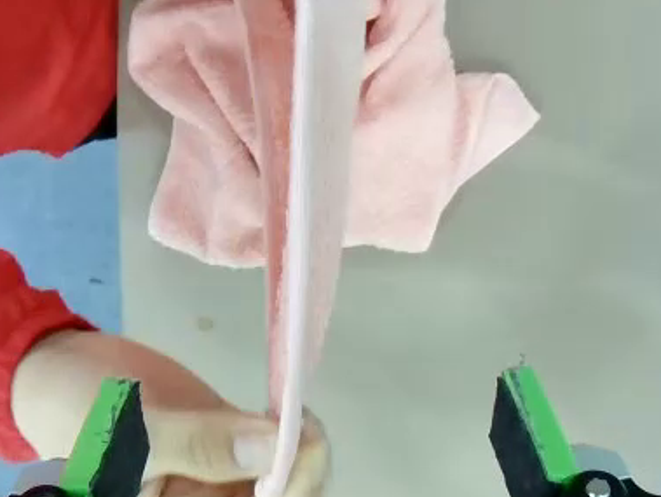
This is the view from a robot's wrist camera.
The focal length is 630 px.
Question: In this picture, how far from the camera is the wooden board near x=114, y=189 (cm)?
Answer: not in frame

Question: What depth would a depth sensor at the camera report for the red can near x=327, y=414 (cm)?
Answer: not in frame

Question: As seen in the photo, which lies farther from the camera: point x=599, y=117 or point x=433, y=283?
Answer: point x=433, y=283

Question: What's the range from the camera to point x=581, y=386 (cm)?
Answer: around 56.1 cm

